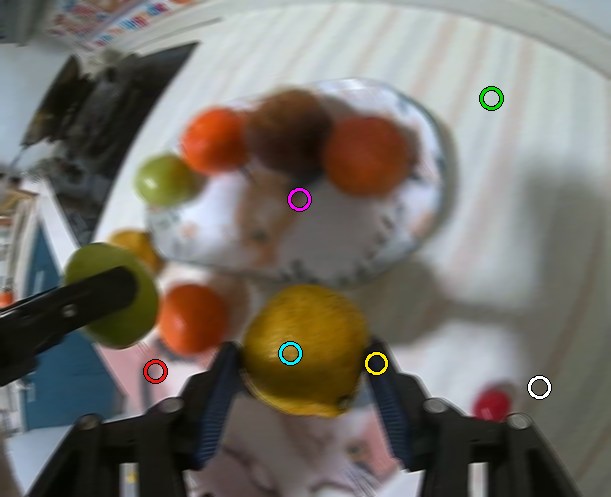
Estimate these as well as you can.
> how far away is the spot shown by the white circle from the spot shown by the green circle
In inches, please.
The spot shown by the white circle lies at a distance from the spot shown by the green circle of about 8.6 in.
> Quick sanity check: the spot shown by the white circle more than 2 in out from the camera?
yes
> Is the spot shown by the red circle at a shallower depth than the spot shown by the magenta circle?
no
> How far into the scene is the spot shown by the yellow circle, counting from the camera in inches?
Relative to the camera, the spot shown by the yellow circle sits at a depth of 3.7 in.
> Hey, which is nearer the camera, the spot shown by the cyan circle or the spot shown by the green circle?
In this photo, of the spot shown by the cyan circle and the spot shown by the green circle, the one closer to the camera is the spot shown by the cyan circle.
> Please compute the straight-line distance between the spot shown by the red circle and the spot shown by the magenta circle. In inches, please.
Measured point to point, the spot shown by the red circle and the spot shown by the magenta circle are 9.2 in apart.
